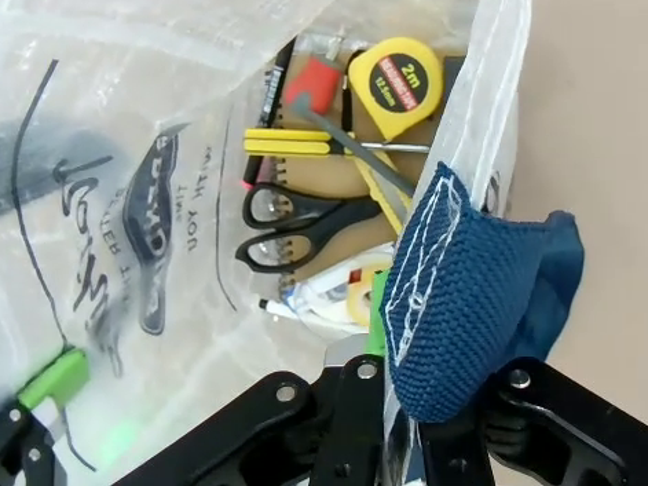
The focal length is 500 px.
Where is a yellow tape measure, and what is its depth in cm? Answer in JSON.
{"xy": [396, 77], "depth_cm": 34.4}
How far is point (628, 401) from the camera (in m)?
0.41
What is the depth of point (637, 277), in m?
0.37
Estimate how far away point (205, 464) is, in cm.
8.0
